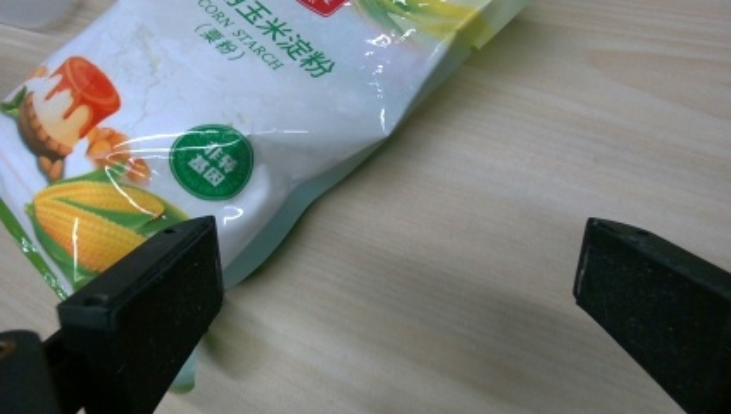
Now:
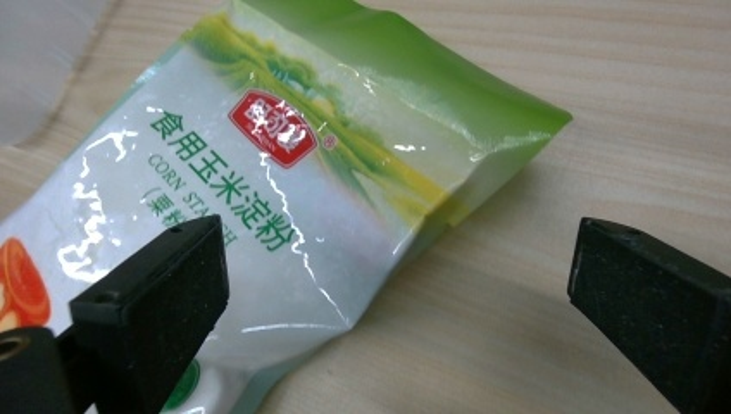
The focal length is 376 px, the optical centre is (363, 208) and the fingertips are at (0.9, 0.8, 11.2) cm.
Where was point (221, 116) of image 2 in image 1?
out of view
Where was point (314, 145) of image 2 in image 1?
out of view
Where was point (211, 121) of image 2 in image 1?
out of view
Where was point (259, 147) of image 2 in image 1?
[299, 1]
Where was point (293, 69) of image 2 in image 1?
out of view
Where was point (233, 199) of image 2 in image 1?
[278, 37]
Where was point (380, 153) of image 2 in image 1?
out of view
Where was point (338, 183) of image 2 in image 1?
[374, 24]
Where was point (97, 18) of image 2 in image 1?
out of view
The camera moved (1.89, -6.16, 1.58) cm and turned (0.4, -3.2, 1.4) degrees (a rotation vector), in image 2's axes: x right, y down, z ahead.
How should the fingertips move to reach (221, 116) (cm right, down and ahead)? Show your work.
Match in image 1: out of view, so can't triangulate
Depth by eye ~ 14.1 cm
Right of the camera = (x - centre x) * depth / focal length = (221 - 363) * 14.1 / 376 = -5.3 cm
Down from the camera = (y - centre y) * depth / focal length = (116 - 208) * 14.1 / 376 = -3.5 cm
From the fingertips = (right, down, depth) - fingertips = (-5.3, -3.5, 14.1) - (0.9, 0.8, 11.2) = (-6.2, -4.3, 2.9) cm
Is that point where the fingertips would close? no
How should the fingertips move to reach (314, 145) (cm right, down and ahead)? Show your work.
Match in image 1: out of view, so can't triangulate
Depth by eye ~ 13.0 cm
Right of the camera = (x - centre x) * depth / focal length = (314 - 363) * 13.0 / 376 = -1.7 cm
Down from the camera = (y - centre y) * depth / focal length = (145 - 208) * 13.0 / 376 = -2.2 cm
From the fingertips = (right, down, depth) - fingertips = (-1.7, -2.2, 13.0) - (0.9, 0.8, 11.2) = (-2.6, -3.0, 1.8) cm
Is that point where the fingertips would close? no
